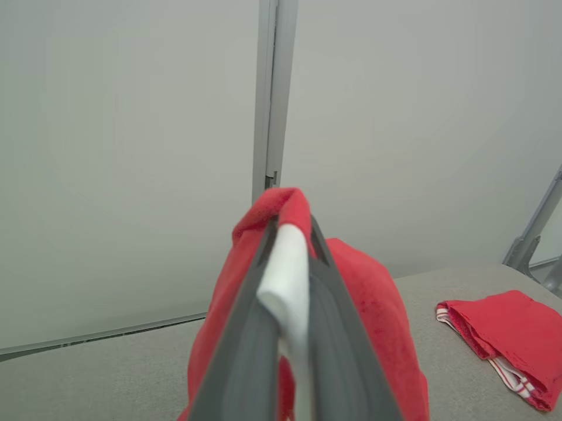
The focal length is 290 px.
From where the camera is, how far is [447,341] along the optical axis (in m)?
0.443

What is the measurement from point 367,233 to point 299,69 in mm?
487

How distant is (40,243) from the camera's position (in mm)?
609

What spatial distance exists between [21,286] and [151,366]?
458 millimetres

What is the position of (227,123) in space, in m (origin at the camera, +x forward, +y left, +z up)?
(0.579, 0.107, 0.174)

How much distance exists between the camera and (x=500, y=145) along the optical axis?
77.3cm

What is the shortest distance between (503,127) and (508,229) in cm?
43.6

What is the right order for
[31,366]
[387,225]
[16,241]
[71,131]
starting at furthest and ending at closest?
1. [387,225]
2. [16,241]
3. [71,131]
4. [31,366]

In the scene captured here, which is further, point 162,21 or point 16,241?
point 16,241

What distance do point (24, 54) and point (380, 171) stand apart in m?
0.730

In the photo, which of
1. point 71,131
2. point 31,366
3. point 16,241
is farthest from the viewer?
point 16,241

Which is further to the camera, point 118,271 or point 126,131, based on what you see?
point 118,271

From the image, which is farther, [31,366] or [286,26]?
[286,26]

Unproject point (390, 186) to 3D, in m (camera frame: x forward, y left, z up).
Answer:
(0.757, -0.295, 0.063)

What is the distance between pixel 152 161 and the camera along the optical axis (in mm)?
582

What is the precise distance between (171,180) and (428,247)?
2.633ft

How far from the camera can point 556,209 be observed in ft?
3.016

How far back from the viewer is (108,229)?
2.065 ft

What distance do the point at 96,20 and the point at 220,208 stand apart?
1.311 ft

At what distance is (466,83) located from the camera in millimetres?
652

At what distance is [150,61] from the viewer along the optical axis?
49.5 centimetres

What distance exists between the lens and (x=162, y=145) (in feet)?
1.873

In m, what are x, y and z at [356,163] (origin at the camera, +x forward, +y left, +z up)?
(0.696, -0.186, 0.115)
